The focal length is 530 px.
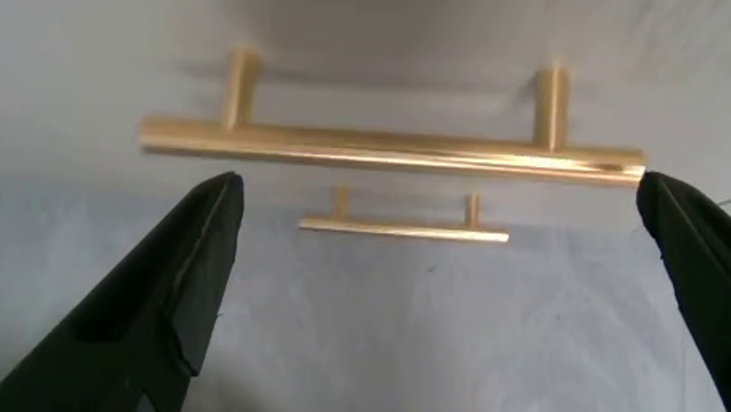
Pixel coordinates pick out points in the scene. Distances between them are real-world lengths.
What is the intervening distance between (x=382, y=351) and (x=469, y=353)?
0.091 m

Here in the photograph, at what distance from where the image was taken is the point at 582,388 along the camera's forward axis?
1.721 ft

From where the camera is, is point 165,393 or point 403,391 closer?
point 165,393

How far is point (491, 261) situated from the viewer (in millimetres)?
550

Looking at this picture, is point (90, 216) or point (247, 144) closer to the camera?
point (247, 144)

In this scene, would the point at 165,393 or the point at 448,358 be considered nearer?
the point at 165,393

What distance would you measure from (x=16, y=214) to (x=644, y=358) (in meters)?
0.697

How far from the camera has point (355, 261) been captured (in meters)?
0.568

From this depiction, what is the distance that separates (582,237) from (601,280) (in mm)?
50

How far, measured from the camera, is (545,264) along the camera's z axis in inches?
21.35

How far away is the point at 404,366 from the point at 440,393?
4.5 centimetres

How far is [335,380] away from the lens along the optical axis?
55.3 centimetres

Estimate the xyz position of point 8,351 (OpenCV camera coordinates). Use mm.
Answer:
(-381, 156, 593)

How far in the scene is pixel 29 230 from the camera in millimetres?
611

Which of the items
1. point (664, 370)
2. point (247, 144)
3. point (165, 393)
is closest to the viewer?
point (165, 393)

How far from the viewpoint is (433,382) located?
1.779ft

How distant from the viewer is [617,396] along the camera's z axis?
0.519 m

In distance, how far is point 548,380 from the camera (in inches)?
20.85

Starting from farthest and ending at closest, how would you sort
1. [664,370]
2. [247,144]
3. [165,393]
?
[664,370]
[247,144]
[165,393]

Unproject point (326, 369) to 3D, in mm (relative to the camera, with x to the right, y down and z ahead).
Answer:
(-40, 171, 556)

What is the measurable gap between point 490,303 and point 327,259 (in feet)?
0.586

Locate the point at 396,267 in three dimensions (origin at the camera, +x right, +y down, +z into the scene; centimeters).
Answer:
(3.4, 6.6, 56.2)

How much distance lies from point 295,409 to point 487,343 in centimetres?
21.0
